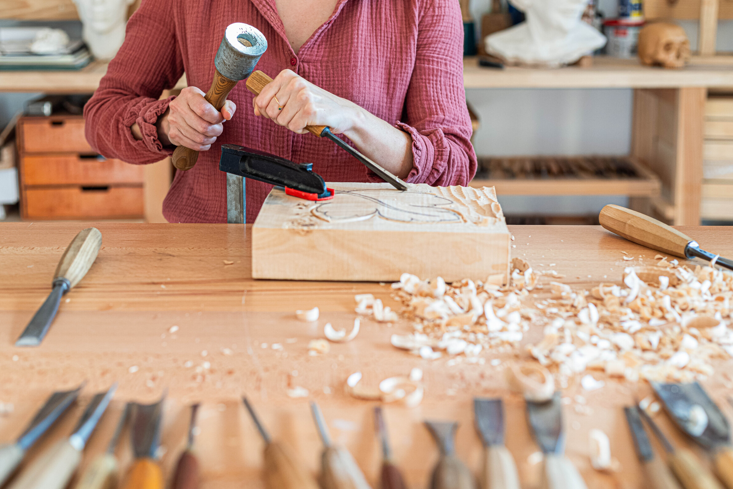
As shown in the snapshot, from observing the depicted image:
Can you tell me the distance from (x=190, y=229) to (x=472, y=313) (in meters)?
0.48

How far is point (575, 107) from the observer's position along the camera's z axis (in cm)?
257

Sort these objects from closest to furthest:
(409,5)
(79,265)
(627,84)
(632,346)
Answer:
1. (632,346)
2. (79,265)
3. (409,5)
4. (627,84)

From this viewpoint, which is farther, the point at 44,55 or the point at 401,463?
the point at 44,55

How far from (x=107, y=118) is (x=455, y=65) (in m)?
0.64

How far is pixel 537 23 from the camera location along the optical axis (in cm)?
210

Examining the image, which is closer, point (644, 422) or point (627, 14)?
point (644, 422)

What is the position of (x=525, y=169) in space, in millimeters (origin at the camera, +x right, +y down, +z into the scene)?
(557, -262, 2381)

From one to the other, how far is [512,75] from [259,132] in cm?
109

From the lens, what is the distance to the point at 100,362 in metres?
0.63

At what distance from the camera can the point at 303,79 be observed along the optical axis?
38.5 inches

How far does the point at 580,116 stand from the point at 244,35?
1986 millimetres

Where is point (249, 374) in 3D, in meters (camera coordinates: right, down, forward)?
(-0.11, 0.12, 0.61)

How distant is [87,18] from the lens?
7.06 feet

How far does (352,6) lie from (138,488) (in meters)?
0.98

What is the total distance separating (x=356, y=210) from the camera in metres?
0.85

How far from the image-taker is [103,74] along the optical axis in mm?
2061

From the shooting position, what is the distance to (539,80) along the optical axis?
2065 mm

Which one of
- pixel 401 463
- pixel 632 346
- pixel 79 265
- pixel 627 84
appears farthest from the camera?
pixel 627 84

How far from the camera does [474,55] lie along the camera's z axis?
2376 mm

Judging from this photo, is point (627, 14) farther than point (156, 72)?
Yes

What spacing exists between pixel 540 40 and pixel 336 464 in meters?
1.89

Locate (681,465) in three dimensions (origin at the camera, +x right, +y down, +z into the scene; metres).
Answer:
(0.22, 0.15, 0.47)
